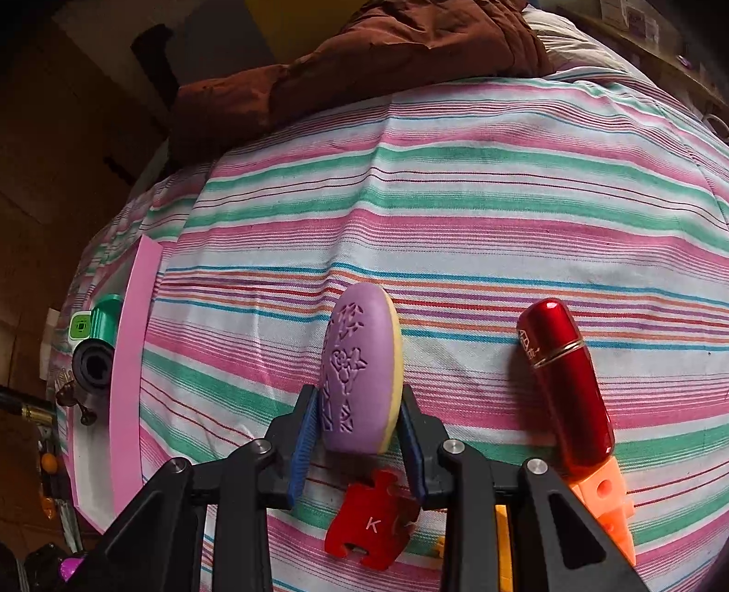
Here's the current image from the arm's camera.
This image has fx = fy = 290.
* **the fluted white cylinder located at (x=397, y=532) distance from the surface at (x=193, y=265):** Not found
* **closer to camera (the surface at (x=531, y=274) vs the surface at (x=416, y=535)):** The surface at (x=416, y=535)
* **the red cylinder distance from viewpoint:** 8.2 centimeters
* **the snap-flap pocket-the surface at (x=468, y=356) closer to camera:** Snap-flap pocket not found
* **the purple oval block distance from viewpoint:** 10.3 centimeters
